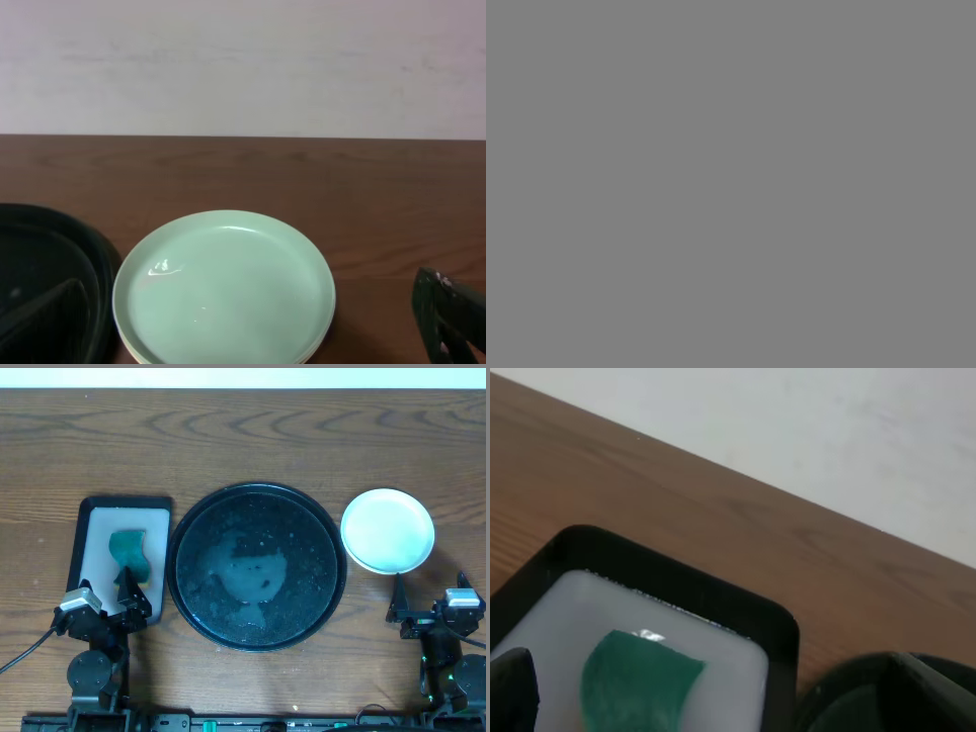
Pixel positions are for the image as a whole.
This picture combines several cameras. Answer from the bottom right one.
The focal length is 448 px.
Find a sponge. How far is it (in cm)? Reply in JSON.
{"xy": [636, 694], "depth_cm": 24.6}
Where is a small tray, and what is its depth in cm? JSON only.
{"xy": [706, 728], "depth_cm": 27.1}
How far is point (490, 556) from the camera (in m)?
0.333
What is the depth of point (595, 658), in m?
0.257
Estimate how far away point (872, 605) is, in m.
0.452
